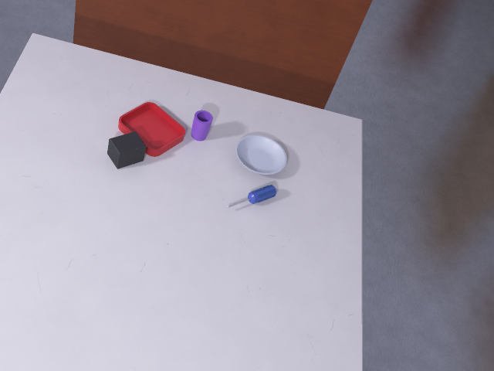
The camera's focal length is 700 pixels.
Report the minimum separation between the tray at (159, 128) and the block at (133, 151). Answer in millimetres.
approx. 7 millimeters
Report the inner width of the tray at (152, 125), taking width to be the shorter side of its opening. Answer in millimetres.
approx. 75 millimeters
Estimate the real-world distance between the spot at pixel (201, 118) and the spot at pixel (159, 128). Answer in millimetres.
approx. 73 millimeters
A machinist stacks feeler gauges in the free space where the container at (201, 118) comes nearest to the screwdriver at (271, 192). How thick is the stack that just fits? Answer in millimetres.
approx. 134 millimeters
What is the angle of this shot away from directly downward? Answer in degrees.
approx. 42 deg
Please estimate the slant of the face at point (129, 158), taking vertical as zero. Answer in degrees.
approx. 0 deg
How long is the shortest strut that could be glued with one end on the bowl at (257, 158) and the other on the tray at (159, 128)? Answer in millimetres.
approx. 88 millimeters
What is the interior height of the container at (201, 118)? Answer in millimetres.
approx. 38 millimeters
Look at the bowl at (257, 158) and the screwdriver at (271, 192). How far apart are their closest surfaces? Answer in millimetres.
approx. 19 millimeters
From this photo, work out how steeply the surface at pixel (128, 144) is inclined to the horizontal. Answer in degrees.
approx. 0 deg
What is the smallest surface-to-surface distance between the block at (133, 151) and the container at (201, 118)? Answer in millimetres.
approx. 102 millimeters
